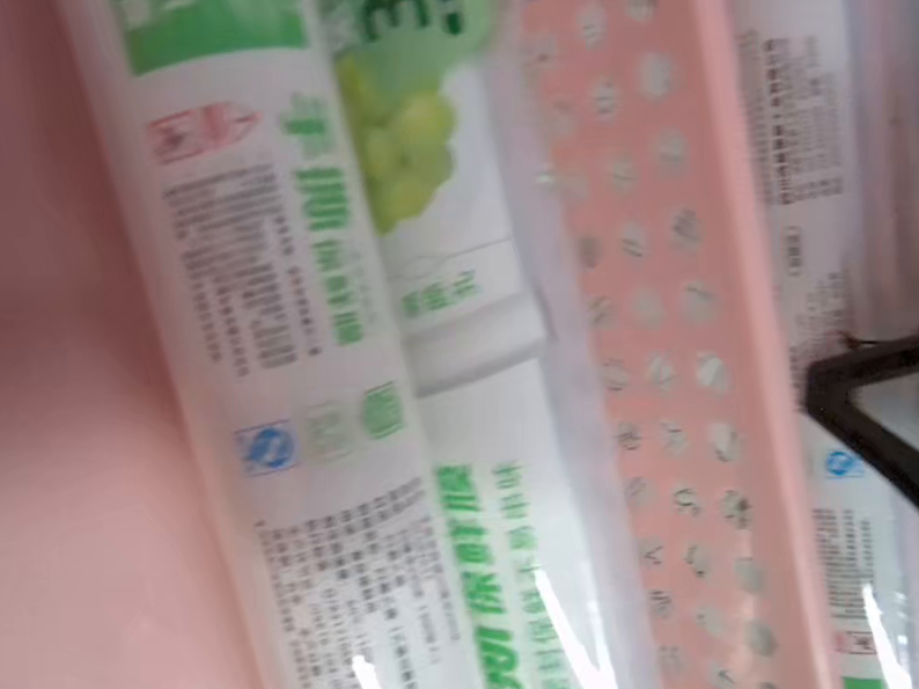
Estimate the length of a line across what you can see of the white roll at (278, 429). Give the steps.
True size ≈ 4.3 cm
Edge pixels: (196, 452), (413, 392)
Apparent size = √((413 − 196)² + (452 − 392)²) = 225 px
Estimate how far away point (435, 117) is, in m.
0.159
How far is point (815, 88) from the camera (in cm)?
22.9
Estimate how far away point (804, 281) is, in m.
0.232
